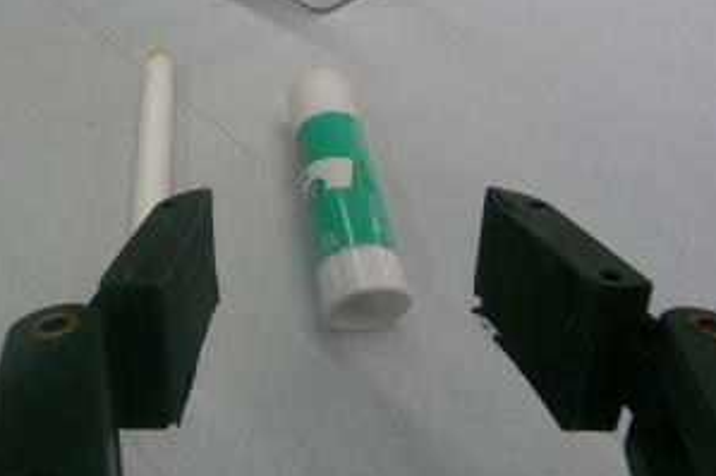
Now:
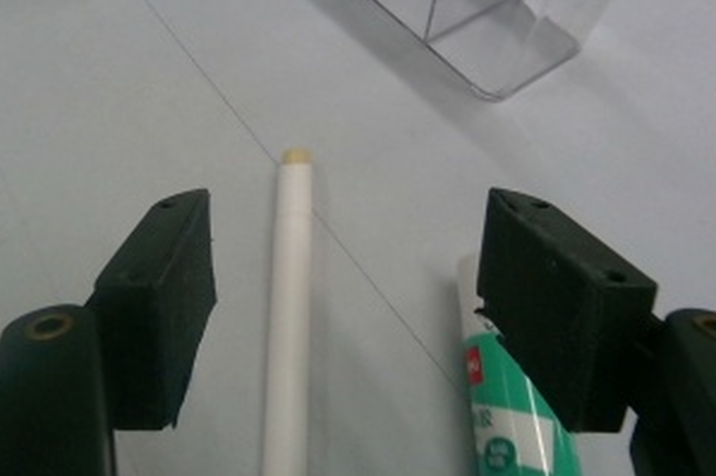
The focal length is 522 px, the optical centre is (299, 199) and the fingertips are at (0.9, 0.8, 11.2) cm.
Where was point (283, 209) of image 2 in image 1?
[147, 86]
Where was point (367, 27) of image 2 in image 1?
out of view
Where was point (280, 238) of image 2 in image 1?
[144, 104]
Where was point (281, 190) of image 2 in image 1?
[146, 76]
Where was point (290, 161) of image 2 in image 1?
[153, 56]
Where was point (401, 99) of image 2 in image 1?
[250, 22]
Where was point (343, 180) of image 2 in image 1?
[202, 74]
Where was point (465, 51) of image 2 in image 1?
out of view
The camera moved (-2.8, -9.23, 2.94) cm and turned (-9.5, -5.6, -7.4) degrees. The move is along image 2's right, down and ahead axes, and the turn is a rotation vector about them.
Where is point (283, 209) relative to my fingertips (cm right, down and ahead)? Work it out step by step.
Same point in image 1: (147, 86)
Lens distortion: small
Without the rotation = (147, 86) rotated by (9.5, 5.6, 7.4) degrees = (216, -21)
Parallax in y = -21 - 209 = -230 px
Pixels from centre = -21 - 199 = -220 px
Depth = (focal length · move down - pixels from centre · move ahead) / parallax = (522 · (-9.23) - (-220) · 2.94) / (-230) = (-4818.06 - (-646.8)) / (-230) = -4171.26 / (-230) = 18.1 cm
Right of the camera = (x - centre x) · depth / focal length = (283 - 299) · 18.1 / 522 = -0.6 cm
Down from the camera = (y - centre y) · depth / focal length = (209 - 199) · 18.1 / 522 = 0.3 cm
Offset = (right, down, depth) - fingertips = (-0.6, 0.3, 18.1) - (0.9, 0.8, 11.2) = (-1.5, -0.5, 6.9) cm
Would closing now pinch that exact spot? no
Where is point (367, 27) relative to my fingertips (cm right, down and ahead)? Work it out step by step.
Same point in image 1: out of view, so can't triangulate
Estimated depth ≈ 24.0 cm
Right of the camera = (x - centre x) · depth / focal length = (367 - 299) · 24.0 / 522 = 3.1 cm
Down from the camera = (y - centre y) · depth / focal length = (27 - 199) · 24.0 / 522 = -7.9 cm
Offset = (right, down, depth) - fingertips = (3.1, -7.9, 24.0) - (0.9, 0.8, 11.2) = (2.2, -8.7, 12.8) cm
Would closing now pinch that exact spot? no
